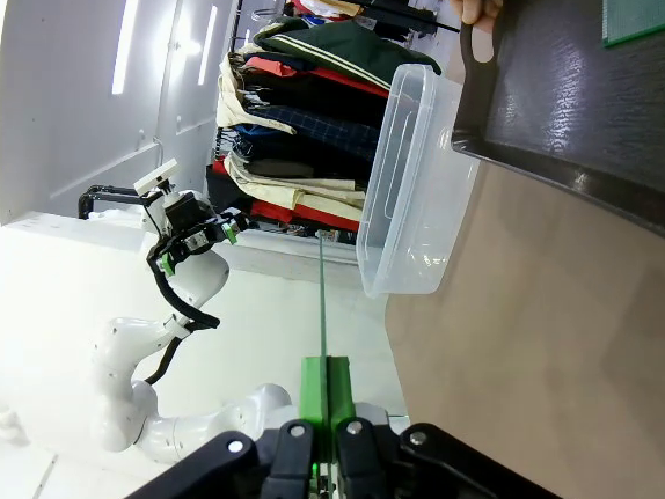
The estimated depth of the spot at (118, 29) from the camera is 8.3 ft.
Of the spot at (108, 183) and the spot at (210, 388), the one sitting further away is the spot at (108, 183).
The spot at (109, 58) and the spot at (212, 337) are 7.2 ft apart.
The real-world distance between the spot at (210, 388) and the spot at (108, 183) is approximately 6.4 ft.
